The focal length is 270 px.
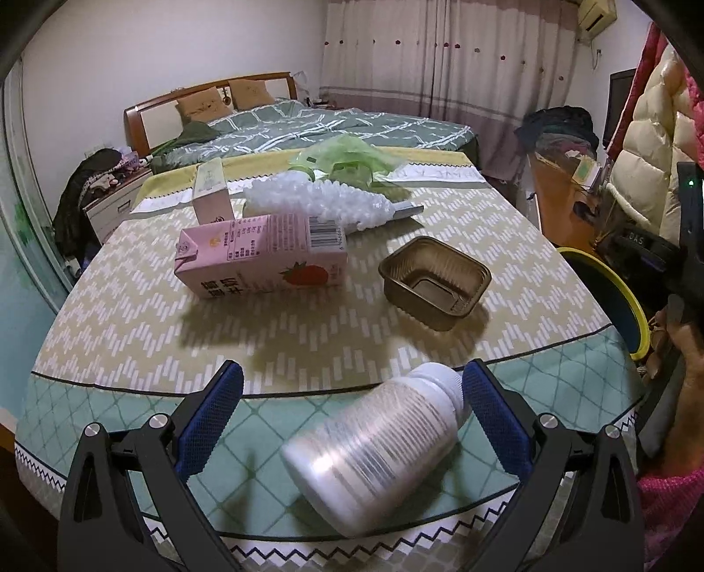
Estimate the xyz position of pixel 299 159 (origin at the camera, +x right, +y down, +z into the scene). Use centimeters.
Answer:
(-5.9, -15.5, 29.0)

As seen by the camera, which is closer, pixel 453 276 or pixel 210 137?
pixel 453 276

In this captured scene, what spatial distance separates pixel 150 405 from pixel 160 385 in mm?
17

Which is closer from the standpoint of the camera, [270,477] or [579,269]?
[270,477]

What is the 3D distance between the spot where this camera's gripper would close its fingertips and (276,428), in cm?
5.8

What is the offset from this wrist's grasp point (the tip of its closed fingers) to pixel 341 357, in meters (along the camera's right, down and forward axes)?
(-0.004, 0.008, 0.036)

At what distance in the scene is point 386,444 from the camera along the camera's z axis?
8.8 centimetres

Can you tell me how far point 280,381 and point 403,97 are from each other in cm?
334.2

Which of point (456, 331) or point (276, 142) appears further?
point (276, 142)

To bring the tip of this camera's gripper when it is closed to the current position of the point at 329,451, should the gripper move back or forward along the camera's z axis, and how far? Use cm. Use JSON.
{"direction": "back", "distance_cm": 4.6}

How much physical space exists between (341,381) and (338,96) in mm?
3707

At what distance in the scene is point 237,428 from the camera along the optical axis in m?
0.130

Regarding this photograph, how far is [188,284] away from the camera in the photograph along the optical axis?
6.90 inches

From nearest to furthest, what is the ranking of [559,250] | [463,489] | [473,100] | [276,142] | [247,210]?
[463,489] < [247,210] < [559,250] < [276,142] < [473,100]

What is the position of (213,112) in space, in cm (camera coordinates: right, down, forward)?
(-114.5, -149.9, 171.4)

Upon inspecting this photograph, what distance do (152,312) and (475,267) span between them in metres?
0.271

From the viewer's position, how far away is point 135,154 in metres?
1.389

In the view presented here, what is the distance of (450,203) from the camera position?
32.6cm

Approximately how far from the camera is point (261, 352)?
168mm

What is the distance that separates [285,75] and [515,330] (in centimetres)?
337.1

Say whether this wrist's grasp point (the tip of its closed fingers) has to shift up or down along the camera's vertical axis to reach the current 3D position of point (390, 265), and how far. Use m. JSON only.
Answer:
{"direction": "up", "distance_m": 0.052}

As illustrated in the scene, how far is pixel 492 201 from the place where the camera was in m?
0.339

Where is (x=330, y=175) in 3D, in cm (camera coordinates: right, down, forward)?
(-2.0, -11.9, 26.4)

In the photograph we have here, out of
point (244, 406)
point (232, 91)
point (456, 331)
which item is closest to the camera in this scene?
point (244, 406)

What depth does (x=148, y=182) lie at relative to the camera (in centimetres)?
38.6

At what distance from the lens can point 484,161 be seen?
2.436 metres

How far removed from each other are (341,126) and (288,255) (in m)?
1.642
